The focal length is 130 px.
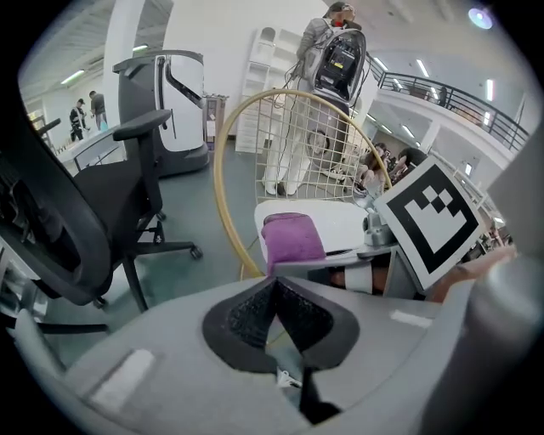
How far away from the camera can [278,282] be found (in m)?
0.097

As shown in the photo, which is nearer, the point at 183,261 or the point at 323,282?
the point at 323,282

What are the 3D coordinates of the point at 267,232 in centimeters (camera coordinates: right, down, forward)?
(-0.8, 2.4, 17.0)

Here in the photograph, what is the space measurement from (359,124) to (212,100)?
9.966 feet

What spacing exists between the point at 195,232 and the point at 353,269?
790mm

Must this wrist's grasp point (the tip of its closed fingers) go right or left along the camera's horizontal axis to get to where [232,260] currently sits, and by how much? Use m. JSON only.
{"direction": "left", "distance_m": 0.221}

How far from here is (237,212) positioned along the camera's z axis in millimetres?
881

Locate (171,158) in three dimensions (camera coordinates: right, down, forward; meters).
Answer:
(-0.835, -0.459, 0.843)

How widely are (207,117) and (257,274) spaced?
1727 mm

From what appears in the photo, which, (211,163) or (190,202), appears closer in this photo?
(190,202)

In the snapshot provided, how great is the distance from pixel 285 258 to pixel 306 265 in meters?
0.037

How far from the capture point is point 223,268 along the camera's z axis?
0.592 meters

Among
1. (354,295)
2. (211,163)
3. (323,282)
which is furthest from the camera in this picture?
(211,163)

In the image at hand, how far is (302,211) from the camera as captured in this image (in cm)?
33.9

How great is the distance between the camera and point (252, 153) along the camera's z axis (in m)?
1.715

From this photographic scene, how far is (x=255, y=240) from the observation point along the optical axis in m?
0.766

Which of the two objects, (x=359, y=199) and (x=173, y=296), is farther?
(x=359, y=199)

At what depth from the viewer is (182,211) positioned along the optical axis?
0.750 m

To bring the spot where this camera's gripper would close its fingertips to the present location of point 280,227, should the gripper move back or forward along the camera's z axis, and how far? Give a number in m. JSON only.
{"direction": "forward", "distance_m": 0.057}

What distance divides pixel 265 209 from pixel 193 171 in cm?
117.2

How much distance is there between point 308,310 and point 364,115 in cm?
368.9

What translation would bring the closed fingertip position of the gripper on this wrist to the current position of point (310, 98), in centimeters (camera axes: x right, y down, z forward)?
(9.6, -37.5, 16.6)

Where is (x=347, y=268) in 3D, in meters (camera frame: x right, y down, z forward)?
(0.059, 0.044, 0.089)

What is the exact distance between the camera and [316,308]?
62 mm

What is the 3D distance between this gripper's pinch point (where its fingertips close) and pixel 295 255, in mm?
36

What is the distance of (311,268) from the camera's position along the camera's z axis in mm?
106

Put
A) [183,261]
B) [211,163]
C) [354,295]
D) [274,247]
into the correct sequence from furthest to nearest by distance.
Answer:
[211,163] > [183,261] > [274,247] > [354,295]
